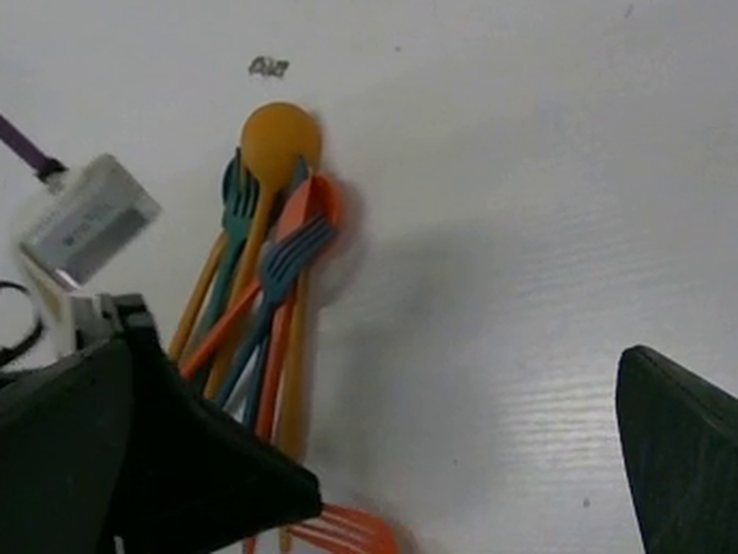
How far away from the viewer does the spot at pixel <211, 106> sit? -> Approx. 0.496 meters
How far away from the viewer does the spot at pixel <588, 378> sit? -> Approx. 0.343 meters
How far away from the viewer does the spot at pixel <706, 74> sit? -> Approx. 0.338 meters
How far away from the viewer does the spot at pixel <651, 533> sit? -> Approx. 0.127 meters
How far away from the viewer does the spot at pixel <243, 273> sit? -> Approx. 0.440 meters
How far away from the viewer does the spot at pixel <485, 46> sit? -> Approx. 0.399 meters
